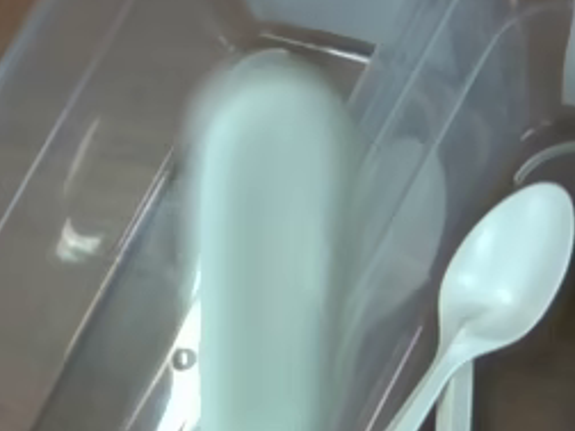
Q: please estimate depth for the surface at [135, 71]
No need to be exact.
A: It's 301 millimeters away.
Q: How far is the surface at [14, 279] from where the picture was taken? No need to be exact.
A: Roughly 284 millimeters from the viewpoint.
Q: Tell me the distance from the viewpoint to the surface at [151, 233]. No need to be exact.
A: 328 millimeters from the camera.
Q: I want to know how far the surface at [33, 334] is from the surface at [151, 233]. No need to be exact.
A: My estimate is 67 millimeters.
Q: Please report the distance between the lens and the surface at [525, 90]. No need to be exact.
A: The camera is 268 millimeters from the surface at [525, 90].
